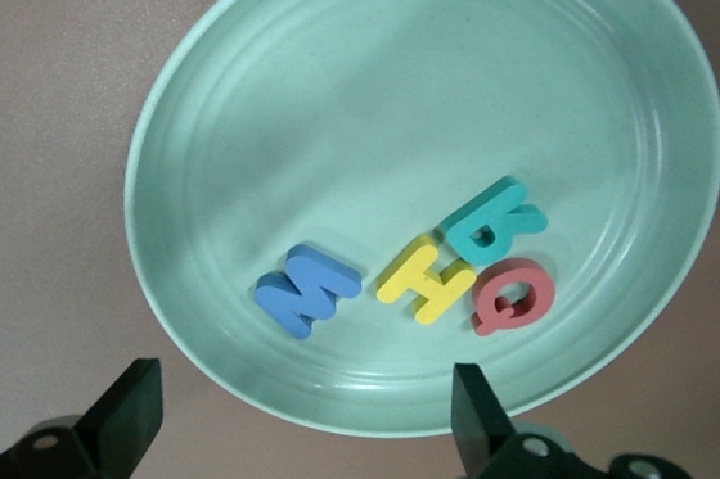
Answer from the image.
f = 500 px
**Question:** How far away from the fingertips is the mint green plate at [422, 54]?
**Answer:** roughly 11.7 centimetres

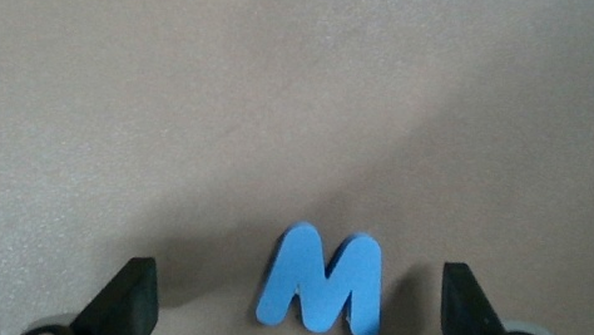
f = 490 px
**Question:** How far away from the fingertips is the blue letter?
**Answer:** roughly 2.3 centimetres

